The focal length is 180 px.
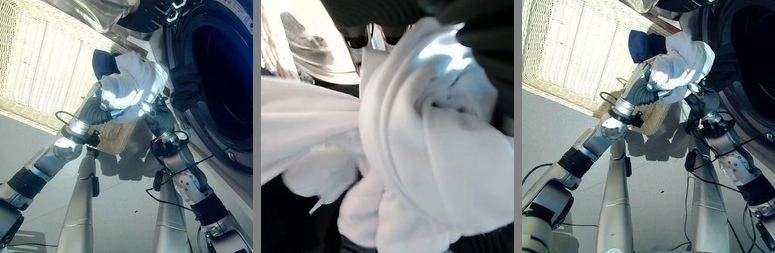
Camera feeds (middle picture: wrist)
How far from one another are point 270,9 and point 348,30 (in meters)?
0.202

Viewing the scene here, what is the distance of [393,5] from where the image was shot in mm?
67

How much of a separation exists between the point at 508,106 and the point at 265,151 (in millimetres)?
135

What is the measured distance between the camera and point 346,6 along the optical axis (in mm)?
73

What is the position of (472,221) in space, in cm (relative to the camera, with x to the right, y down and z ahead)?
(3.7, 4.2, 7.6)

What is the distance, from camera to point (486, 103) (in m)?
0.079

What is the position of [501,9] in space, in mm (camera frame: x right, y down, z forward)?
(30, -31, 47)

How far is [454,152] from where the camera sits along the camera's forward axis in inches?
3.01

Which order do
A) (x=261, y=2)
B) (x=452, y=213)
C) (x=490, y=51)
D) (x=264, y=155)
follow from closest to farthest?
(x=490, y=51) < (x=452, y=213) < (x=264, y=155) < (x=261, y=2)

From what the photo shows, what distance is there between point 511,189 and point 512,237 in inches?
5.93

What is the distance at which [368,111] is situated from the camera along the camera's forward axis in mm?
86

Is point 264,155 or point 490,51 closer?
point 490,51

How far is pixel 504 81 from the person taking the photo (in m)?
0.058

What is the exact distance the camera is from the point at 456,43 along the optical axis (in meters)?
0.084

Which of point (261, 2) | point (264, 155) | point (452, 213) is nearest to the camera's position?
point (452, 213)

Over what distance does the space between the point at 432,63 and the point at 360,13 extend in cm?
3.7

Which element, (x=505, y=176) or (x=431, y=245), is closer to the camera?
(x=505, y=176)

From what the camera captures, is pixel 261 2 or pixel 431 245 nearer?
pixel 431 245

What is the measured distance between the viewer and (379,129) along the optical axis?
0.274 ft

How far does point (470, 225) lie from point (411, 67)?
0.076m

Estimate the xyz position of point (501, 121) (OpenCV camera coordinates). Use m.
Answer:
(0.048, -0.002, 0.073)

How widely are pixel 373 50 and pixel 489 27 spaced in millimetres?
63

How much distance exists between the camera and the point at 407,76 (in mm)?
84
